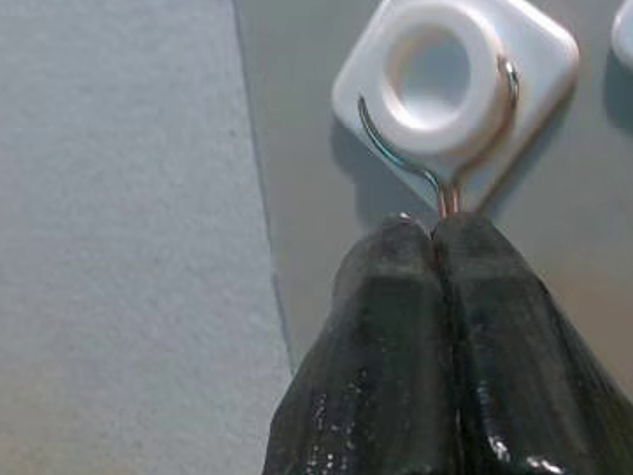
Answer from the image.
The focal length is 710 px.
distance from camera to pixel (465,9)?
5.1 in
distance pixel (444,163) and pixel (516,347)
2.9 in
Work out how much farther pixel (444,163) lies from the camera than pixel (516,347) does.
2.7 in
